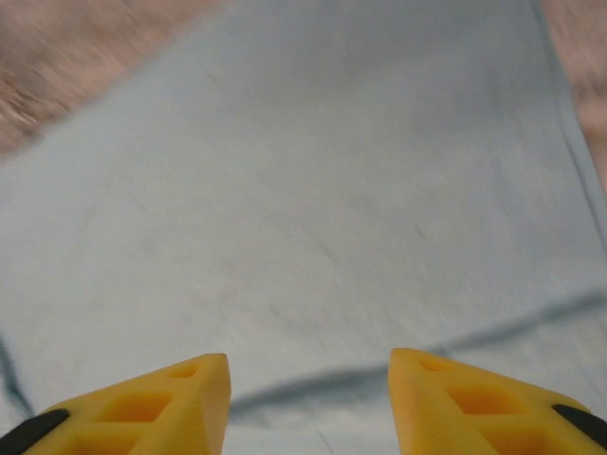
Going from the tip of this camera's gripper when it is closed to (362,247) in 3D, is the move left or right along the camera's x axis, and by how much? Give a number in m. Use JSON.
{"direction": "right", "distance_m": 0.028}

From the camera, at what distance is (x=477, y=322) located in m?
0.175

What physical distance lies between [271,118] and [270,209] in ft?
0.150

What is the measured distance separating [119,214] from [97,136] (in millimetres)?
48

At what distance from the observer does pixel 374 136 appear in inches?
6.68

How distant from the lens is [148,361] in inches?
9.69

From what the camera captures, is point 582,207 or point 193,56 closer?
point 582,207

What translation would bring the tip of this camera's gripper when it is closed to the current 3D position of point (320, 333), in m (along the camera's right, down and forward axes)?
(0.007, 0.022, 0.109)

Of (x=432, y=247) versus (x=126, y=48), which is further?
(x=126, y=48)

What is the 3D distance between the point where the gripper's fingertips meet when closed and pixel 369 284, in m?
0.099

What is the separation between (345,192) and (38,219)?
211mm

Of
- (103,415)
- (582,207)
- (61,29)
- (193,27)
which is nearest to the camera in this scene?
(103,415)

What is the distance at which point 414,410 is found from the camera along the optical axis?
0.245 ft

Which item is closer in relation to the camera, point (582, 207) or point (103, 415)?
point (103, 415)

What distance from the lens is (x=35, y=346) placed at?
279 millimetres

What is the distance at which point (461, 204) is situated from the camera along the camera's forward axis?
16.5 centimetres

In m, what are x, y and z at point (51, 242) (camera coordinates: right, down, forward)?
(-0.171, 0.010, 0.248)

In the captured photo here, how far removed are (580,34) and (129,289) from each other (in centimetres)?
26.3

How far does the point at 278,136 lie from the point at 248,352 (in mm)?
126

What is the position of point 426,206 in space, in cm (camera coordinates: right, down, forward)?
(5.6, -1.0, 17.0)

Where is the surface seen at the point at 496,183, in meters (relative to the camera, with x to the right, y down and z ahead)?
(0.083, -0.019, 0.159)

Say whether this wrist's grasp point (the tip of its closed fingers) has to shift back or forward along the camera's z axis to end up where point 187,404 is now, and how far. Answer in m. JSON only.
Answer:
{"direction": "back", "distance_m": 0.027}

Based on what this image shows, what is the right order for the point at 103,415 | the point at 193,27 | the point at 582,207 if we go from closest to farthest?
the point at 103,415 < the point at 582,207 < the point at 193,27

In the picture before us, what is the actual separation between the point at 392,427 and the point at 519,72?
0.185 meters

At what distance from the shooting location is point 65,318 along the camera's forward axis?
261 mm

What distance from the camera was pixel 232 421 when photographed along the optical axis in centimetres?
23.6

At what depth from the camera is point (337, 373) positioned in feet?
0.672
